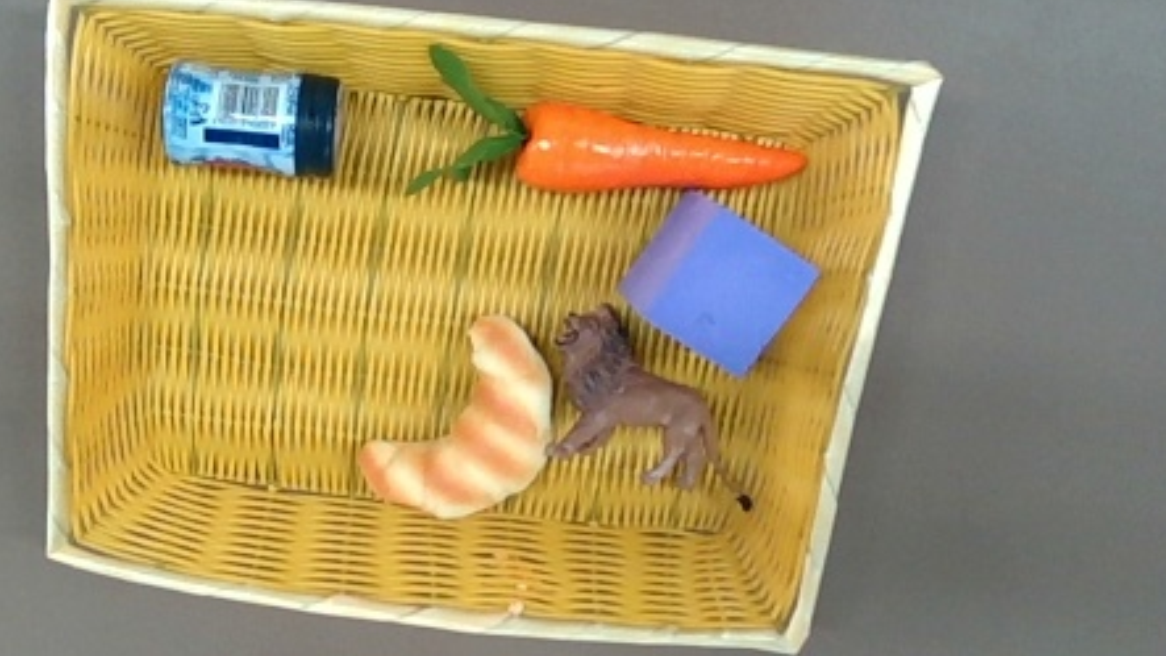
Looking through the camera, the yellow basket is about 0.50 meters away.
The real-world width of the yellow basket is close to 0.38 meters.
